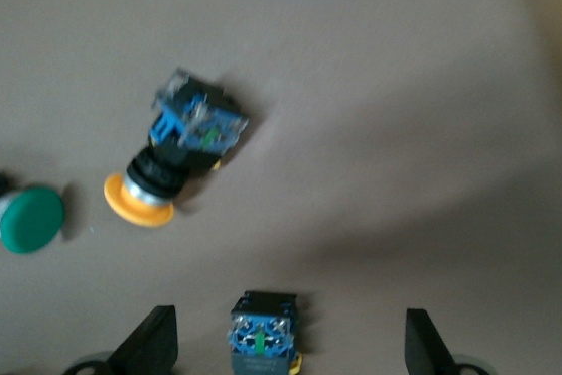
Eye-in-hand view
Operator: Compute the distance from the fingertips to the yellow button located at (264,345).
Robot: About 6 cm straight-line.
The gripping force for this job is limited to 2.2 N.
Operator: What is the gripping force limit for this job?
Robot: The gripping force limit is 2.2 N.
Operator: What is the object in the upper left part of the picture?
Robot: It is a push-button switch with a blue and black contact block attached.
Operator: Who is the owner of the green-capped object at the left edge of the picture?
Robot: The photo cannot reveal its owner.
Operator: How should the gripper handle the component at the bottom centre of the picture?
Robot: Grip its body gently by opposite sides.
